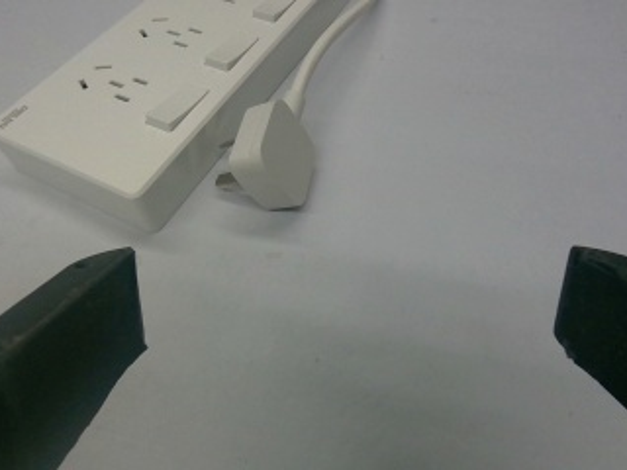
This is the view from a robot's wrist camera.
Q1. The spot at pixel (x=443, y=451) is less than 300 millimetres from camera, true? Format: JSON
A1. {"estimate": true}

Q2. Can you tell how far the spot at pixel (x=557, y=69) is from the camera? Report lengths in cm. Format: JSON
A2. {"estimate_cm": 23.6}

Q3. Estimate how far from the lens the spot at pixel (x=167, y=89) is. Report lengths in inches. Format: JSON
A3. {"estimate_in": 7.6}

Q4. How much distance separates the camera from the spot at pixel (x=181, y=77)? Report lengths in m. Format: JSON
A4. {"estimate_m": 0.197}

